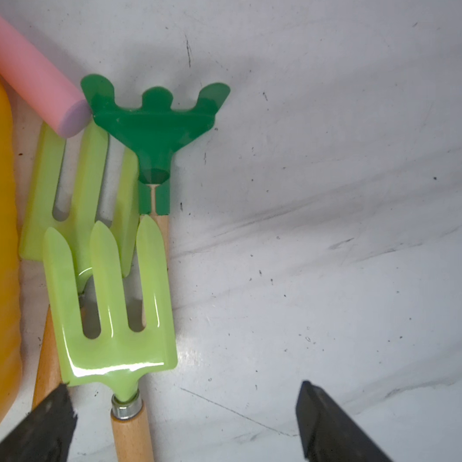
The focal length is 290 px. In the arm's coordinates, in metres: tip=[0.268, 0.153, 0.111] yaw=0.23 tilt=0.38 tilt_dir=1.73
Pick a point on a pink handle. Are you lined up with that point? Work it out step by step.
Pink handle: at (32, 75)
Where the gripper would land: (186, 304)
Gap right in the picture ≈ -0.084 m
Gap up in the picture ≈ 0.124 m
Picture right, in the arm's axes = (cos(yaw), sin(yaw)) = (cos(0.23), sin(0.23)) = (0.974, 0.228)
Picture up, in the arm's axes = (-sin(yaw), cos(yaw)) = (-0.228, 0.974)
Move = gap right × picture right + gap up × picture up = -0.084 × (0.974, 0.228) + 0.124 × (-0.228, 0.974) = (-0.110, 0.102) m
Target = tip + move = (0.268, 0.153) + (-0.110, 0.102) = (0.158, 0.255) m
Distance to move = √((-0.110)² + 0.102²) = 0.150 m
Lined up (within 0.02 m)? 0.150 ≥ 0.02, so no
